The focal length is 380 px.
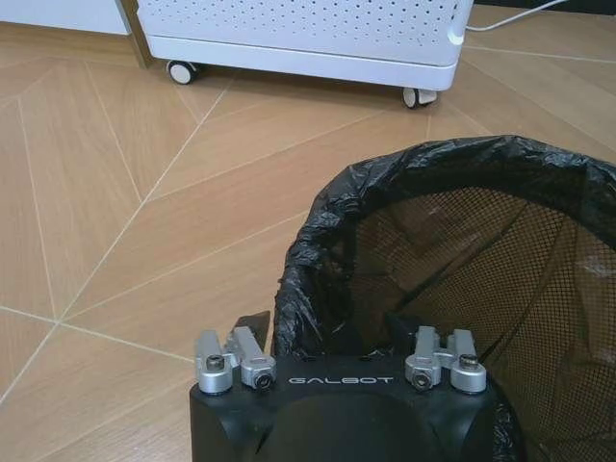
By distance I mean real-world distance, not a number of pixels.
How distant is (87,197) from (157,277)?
0.679ft

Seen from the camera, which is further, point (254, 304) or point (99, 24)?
point (99, 24)

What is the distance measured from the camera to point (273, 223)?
1.790ft

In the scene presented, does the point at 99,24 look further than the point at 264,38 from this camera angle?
Yes

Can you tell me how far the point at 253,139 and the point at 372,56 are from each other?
24.2 centimetres

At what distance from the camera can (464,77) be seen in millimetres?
765

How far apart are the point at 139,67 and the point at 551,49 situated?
0.904 meters

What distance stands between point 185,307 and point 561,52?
0.923 metres

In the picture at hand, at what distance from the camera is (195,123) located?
694 millimetres

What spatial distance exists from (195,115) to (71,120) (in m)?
0.236

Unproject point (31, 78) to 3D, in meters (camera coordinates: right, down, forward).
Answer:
(-0.594, -0.339, 0.802)

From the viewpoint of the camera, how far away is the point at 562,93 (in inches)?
28.41

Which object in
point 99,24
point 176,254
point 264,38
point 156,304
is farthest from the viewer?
point 99,24

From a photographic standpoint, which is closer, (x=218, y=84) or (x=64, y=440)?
(x=64, y=440)

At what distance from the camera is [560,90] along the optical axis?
0.728 meters

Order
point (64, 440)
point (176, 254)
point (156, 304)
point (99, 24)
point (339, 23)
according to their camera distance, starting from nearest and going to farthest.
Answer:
1. point (64, 440)
2. point (156, 304)
3. point (176, 254)
4. point (339, 23)
5. point (99, 24)

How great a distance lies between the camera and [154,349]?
43.3cm

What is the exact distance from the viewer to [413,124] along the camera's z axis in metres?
0.675

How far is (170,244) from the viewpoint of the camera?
526 millimetres

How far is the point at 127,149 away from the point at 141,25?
240mm

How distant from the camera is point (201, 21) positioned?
65.0 centimetres

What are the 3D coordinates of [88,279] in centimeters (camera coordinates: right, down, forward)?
(-29.0, 5.6, 49.3)

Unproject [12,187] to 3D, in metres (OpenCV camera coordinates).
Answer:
(-0.474, -0.079, 0.600)
